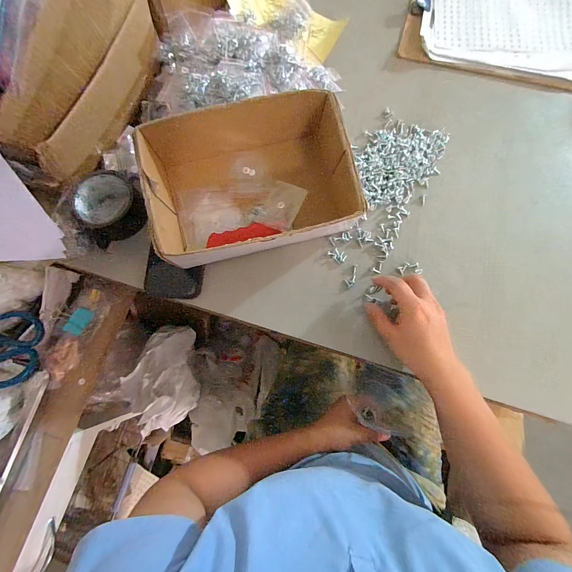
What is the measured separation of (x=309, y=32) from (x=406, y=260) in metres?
0.447

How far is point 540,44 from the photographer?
494 millimetres

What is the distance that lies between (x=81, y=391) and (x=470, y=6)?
3.130 ft

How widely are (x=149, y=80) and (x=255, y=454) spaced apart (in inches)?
24.32

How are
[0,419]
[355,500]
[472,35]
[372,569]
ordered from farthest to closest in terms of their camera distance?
1. [472,35]
2. [0,419]
3. [355,500]
4. [372,569]

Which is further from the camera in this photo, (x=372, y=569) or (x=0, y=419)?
(x=0, y=419)

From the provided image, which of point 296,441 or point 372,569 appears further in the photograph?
point 296,441

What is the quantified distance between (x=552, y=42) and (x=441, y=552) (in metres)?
0.760

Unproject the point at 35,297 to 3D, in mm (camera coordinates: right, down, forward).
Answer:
(-382, 18, 442)

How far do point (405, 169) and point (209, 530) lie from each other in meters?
0.497

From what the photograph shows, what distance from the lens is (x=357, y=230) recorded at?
0.432 meters

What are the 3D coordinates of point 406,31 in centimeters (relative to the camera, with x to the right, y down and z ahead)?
(21.6, -45.5, 51.7)

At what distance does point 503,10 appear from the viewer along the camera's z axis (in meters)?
0.510

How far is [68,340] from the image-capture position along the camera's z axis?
462mm

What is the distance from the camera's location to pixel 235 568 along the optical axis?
0.213 metres

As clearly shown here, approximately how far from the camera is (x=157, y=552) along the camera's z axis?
0.785 ft

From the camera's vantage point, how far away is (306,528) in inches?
10.04

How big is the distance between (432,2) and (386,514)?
0.794 metres

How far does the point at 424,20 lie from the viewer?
20.11 inches

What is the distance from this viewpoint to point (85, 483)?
858mm

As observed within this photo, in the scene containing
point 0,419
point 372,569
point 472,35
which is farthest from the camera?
point 472,35

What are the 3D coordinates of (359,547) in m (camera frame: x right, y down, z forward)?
(0.063, 0.225, 0.248)

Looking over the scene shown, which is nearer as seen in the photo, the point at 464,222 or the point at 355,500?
the point at 355,500
